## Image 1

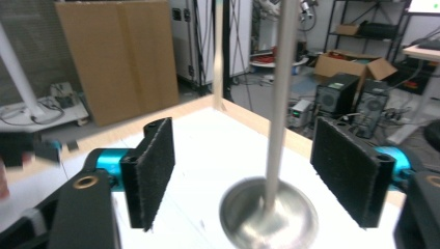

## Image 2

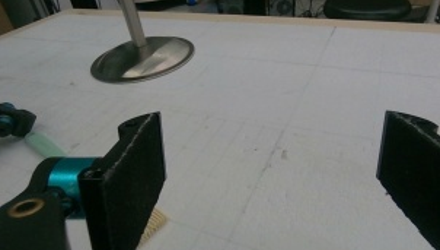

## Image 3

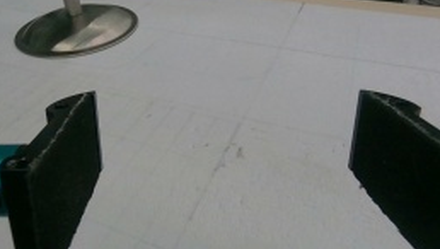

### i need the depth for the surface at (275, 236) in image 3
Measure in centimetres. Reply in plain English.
The surface at (275, 236) in image 3 sits 22cm from the camera.

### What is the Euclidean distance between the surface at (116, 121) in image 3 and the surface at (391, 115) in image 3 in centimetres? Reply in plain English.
Measured in 3D, the distance from the surface at (116, 121) in image 3 to the surface at (391, 115) in image 3 is 24cm.

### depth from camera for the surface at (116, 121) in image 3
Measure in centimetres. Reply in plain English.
The camera sees the surface at (116, 121) in image 3 at a depth of 30cm.

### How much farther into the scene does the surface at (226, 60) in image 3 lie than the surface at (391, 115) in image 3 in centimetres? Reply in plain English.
The difference in camera distance, the surface at (226, 60) in image 3 minus the surface at (391, 115) in image 3, is 28cm.

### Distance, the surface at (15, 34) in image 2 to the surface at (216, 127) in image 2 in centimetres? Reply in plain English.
The surface at (15, 34) in image 2 and the surface at (216, 127) in image 2 sit about 56cm from each other.

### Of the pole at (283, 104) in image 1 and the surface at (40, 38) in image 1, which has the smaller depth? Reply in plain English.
Measured from the camera, the closer of the pole at (283, 104) in image 1 and the surface at (40, 38) in image 1 is the pole at (283, 104) in image 1.

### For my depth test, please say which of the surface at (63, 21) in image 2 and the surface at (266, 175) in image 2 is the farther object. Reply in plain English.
Of the two, the surface at (63, 21) in image 2 and the surface at (266, 175) in image 2, the farther is the surface at (63, 21) in image 2.

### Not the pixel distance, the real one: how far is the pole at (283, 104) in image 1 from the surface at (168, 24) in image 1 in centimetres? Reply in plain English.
Measured in 3D, the distance from the pole at (283, 104) in image 1 to the surface at (168, 24) in image 1 is 184cm.

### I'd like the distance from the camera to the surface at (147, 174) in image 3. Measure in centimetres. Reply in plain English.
From where the picture was taken, the surface at (147, 174) in image 3 is about 25cm away.

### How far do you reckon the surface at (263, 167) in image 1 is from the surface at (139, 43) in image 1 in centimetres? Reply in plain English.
Straight-line distance, the surface at (263, 167) in image 1 to the surface at (139, 43) in image 1: 167cm.

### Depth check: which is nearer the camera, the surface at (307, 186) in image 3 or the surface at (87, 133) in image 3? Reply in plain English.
Of the surface at (87, 133) in image 3 and the surface at (307, 186) in image 3, the one nearer the lens is the surface at (87, 133) in image 3.

